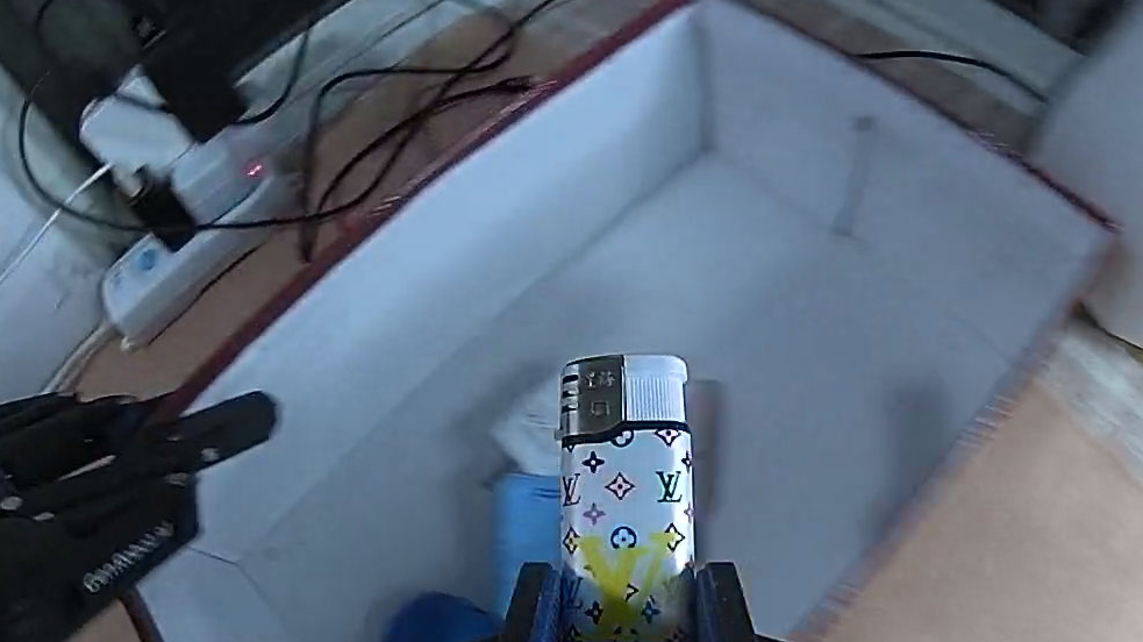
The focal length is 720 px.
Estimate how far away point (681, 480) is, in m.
0.120
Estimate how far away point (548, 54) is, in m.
0.389
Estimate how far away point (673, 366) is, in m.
0.127
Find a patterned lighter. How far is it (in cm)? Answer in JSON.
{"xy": [624, 523], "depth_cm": 11.7}
